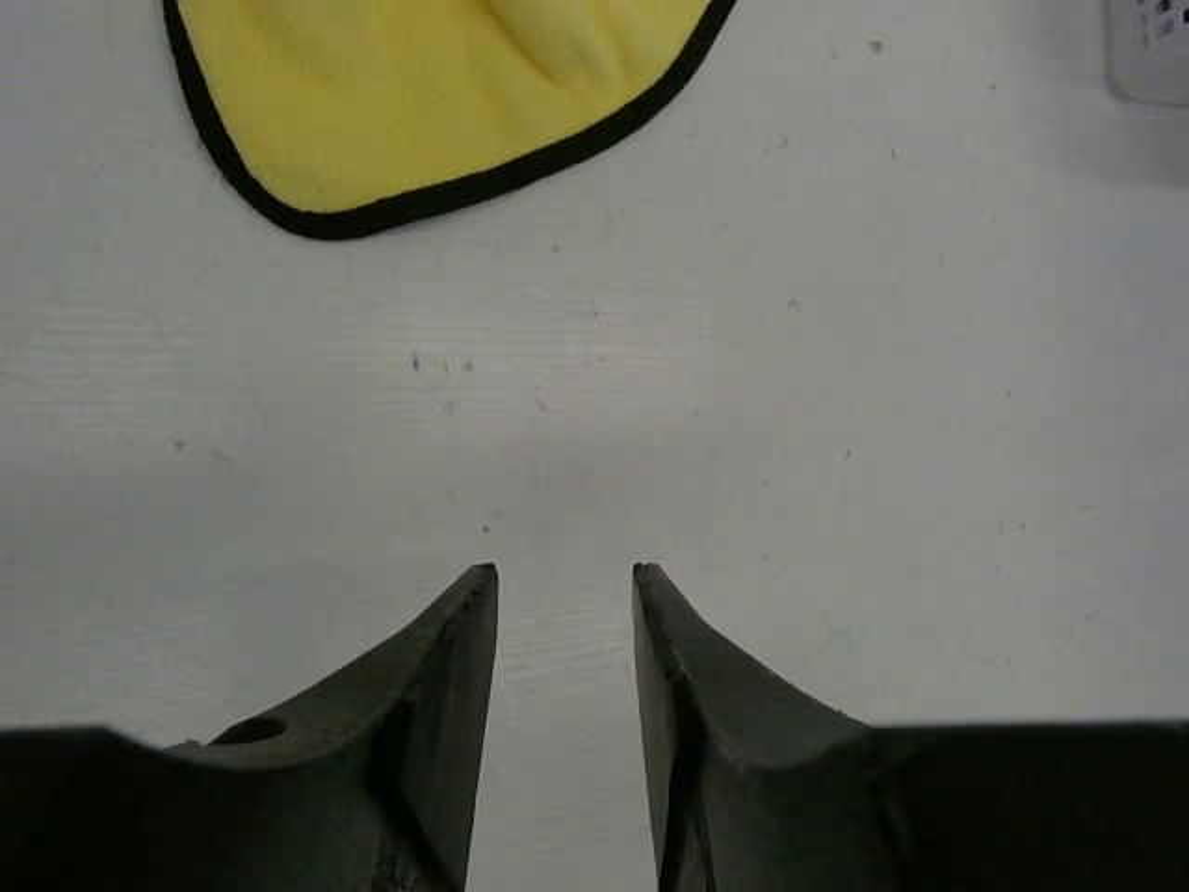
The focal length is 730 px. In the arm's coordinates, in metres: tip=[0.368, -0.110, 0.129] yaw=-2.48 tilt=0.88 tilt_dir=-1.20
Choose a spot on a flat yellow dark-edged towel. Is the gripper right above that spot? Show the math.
Flat yellow dark-edged towel: pixel (446, 84)
Spot straight below the gripper: (468, 517)
Gap right in the picture ≈ -0.010 m
Gap up in the picture ≈ 0.150 m
Picture right, in the arm's axes = (cos(yaw), sin(yaw)) = (cos(-2.48), sin(-2.48)) = (-0.789, -0.614)
Picture up, in the arm's axes = (-sin(yaw), cos(yaw)) = (0.614, -0.789)
Move = gap right × picture right + gap up × picture up = -0.010 × (-0.789, -0.614) + 0.150 × (0.614, -0.789) = (0.100, -0.112) m
New position = tip + move = (0.368, -0.110) + (0.100, -0.112) = (0.468, -0.222) m
Distance to move = √(0.100² + (-0.112)²) = 0.150 m
Lined up (within 0.02 m)? 0.150 ≥ 0.02, so no
